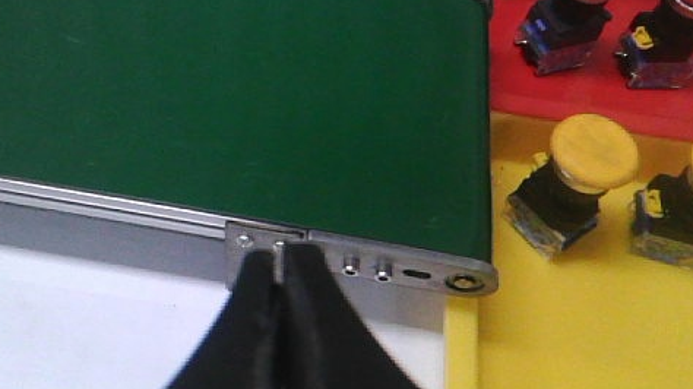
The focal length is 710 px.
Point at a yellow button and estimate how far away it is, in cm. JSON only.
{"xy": [594, 152], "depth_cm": 31.4}
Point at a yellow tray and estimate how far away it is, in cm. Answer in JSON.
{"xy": [604, 361], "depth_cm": 33.5}
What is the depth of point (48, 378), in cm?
32.3
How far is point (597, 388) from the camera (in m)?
0.327
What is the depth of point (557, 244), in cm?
35.1
